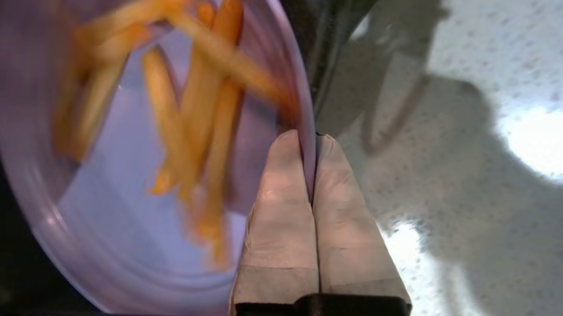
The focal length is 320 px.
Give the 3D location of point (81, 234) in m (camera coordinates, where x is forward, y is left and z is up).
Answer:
(0.196, 0.127, -0.049)

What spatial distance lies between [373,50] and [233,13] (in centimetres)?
6.8

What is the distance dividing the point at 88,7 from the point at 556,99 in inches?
9.07

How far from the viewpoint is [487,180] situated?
0.489 ft

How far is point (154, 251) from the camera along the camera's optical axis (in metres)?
0.194

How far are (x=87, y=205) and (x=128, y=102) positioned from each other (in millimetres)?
74

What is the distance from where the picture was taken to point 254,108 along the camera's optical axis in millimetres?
157

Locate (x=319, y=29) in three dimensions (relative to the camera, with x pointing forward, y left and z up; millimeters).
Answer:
(160, -19, 65)

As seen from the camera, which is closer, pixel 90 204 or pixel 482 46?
pixel 482 46

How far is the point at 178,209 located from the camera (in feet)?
0.606

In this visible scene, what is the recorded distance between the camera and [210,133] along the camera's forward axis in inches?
6.42

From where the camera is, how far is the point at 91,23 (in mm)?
175

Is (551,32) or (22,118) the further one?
(22,118)

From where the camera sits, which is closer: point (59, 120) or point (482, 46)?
point (482, 46)

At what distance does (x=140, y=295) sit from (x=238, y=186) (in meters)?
0.092

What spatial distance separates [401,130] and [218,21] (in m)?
0.103

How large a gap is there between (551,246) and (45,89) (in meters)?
0.286

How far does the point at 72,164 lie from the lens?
0.200m

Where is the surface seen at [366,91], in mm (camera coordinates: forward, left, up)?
(160, -42, 34)

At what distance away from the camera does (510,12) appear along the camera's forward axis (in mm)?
126

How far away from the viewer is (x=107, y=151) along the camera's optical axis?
0.646ft
